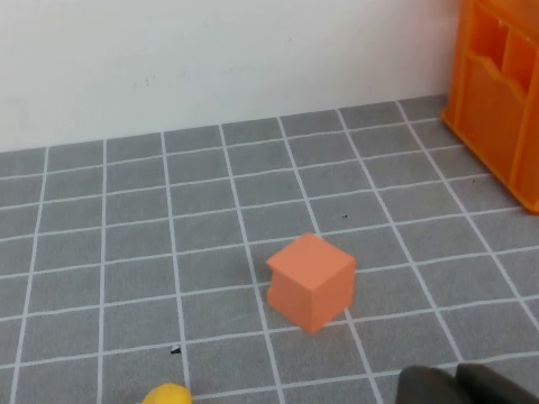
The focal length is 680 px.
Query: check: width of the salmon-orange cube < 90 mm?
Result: yes
